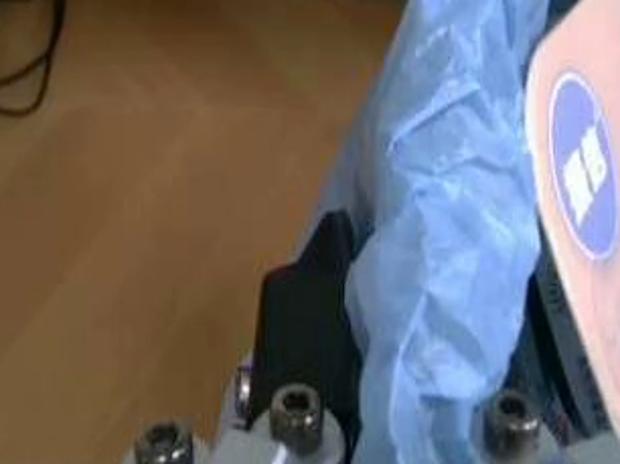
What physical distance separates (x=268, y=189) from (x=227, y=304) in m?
0.15

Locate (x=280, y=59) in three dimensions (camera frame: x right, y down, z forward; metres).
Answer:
(-0.046, -0.201, 1.026)

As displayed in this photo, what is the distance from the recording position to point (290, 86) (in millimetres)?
1018

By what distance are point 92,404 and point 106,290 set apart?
0.360 feet

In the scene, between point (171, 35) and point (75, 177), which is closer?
point (75, 177)

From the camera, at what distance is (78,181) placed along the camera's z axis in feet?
2.81

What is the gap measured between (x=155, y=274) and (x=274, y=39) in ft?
1.17

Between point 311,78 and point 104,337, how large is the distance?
0.44 meters

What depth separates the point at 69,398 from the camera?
0.77m

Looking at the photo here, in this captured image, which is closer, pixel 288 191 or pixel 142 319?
pixel 142 319

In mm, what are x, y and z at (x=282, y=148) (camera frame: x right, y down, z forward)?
(-41, -92, 980)

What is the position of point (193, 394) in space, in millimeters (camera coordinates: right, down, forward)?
(-148, 155, 824)

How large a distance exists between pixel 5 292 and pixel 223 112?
0.35 metres

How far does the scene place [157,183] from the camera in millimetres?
895

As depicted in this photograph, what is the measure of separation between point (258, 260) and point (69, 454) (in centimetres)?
30.7

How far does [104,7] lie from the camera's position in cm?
94.7

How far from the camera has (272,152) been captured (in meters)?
0.97

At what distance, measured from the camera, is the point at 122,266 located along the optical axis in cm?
84.3

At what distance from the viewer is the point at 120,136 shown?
0.90 m

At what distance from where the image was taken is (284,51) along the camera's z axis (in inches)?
40.73
